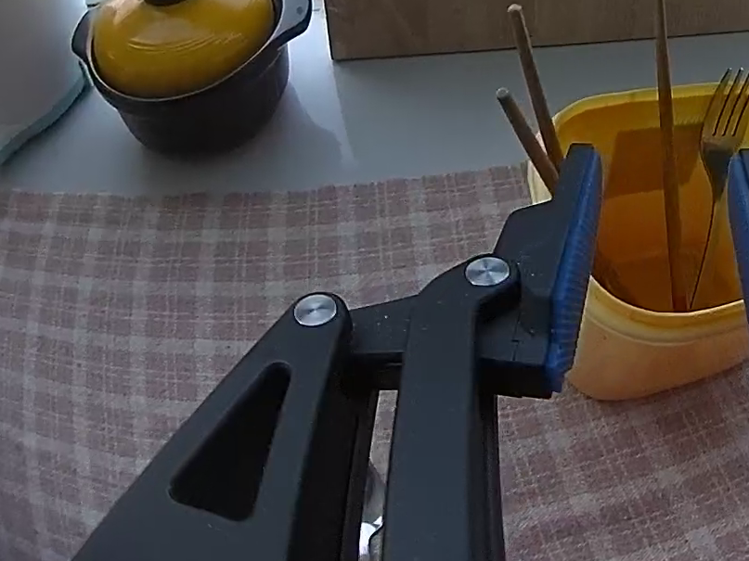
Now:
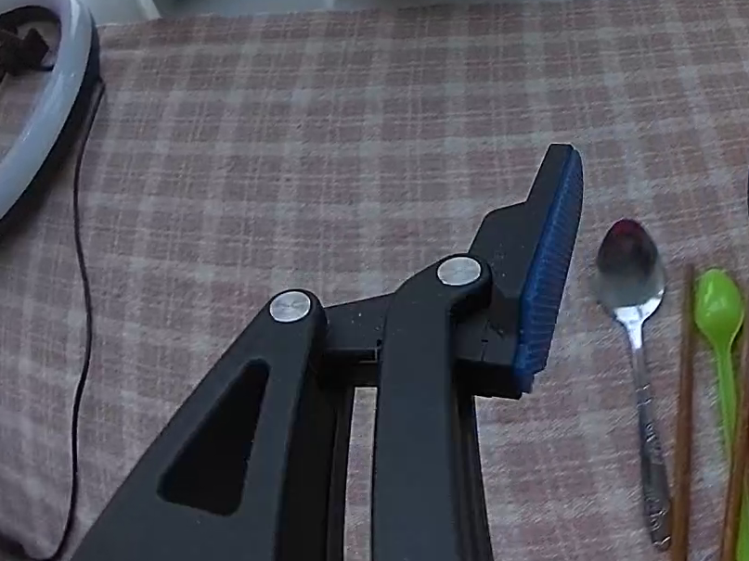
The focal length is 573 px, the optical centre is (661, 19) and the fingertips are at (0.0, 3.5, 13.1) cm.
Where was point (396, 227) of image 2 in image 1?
[159, 422]
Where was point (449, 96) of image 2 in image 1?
[199, 296]
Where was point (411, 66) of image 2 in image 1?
[170, 261]
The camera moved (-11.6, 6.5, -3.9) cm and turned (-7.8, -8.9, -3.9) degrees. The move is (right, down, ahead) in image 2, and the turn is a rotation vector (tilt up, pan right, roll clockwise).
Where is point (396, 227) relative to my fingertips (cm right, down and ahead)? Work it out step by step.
In image 1: (159, 422)
Lens distortion: too large to triangulate
Estimated depth: about 25.5 cm
Right of the camera: about -13.4 cm
Down from the camera: about 10.6 cm
Offset = (right, down, depth) - fingertips = (-13.4, 10.6, 25.5) - (0.0, 3.5, 13.1) = (-13.4, 7.1, 12.4) cm
Between the fingers? no
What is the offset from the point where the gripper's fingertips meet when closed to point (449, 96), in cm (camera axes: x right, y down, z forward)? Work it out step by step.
In image 1: (199, 296)
Lens distortion: too large to triangulate
Estimated depth: about 31.9 cm
Right of the camera: about -12.5 cm
Down from the camera: about 4.6 cm
Offset = (right, down, depth) - fingertips = (-12.5, 4.6, 31.9) - (0.0, 3.5, 13.1) = (-12.5, 1.1, 18.8) cm
Between the fingers? no
